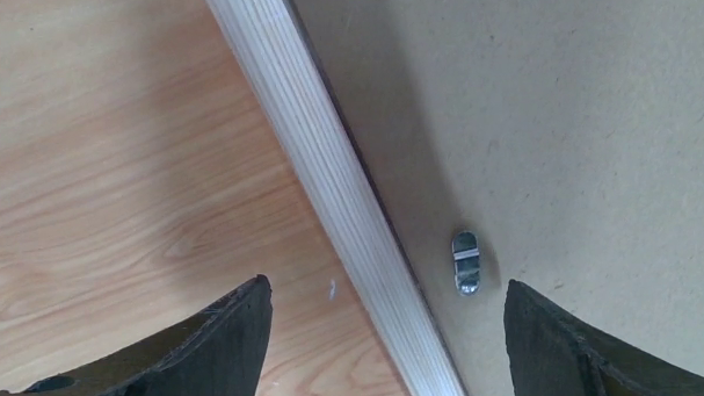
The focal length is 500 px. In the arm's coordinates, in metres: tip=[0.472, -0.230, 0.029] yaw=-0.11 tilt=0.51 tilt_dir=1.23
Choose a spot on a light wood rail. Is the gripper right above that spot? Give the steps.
Light wood rail: pixel (354, 198)
Where the gripper would land: (382, 275)
Gap right in the image ~ -0.008 m
Gap up in the image ~ 0.026 m
Image right, in the arm's axes = (cos(yaw), sin(yaw)) = (cos(-0.11), sin(-0.11)) = (0.994, -0.110)
Image up, in the arm's axes = (-sin(yaw), cos(yaw)) = (0.110, 0.994)
Move = gap right * image right + gap up * image up = -0.008 * (0.994, -0.110) + 0.026 * (0.110, 0.994) = (-0.005, 0.027) m
Target = tip + move = (0.472, -0.230) + (-0.005, 0.027) = (0.467, -0.203) m
Length of the move = sqrt((-0.005)**2 + 0.027**2) = 0.027 m
Lined up (within 0.02 m)? 0.027 >= 0.02, so no
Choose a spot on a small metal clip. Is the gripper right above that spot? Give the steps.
Small metal clip: pixel (466, 261)
Where the gripper would land: (382, 275)
Gap right in the image ~ 0.027 m
Gap up in the image ~ 0.004 m
Image right, in the arm's axes = (cos(yaw), sin(yaw)) = (cos(-0.11), sin(-0.11)) = (0.994, -0.110)
Image up, in the arm's axes = (-sin(yaw), cos(yaw)) = (0.110, 0.994)
Move = gap right * image right + gap up * image up = 0.027 * (0.994, -0.110) + 0.004 * (0.110, 0.994) = (0.027, 0.001) m
Target = tip + move = (0.472, -0.230) + (0.027, 0.001) = (0.499, -0.229) m
Length of the move = sqrt(0.027**2 + 0.001**2) = 0.027 m
Lined up (within 0.02 m)? 0.027 >= 0.02, so no
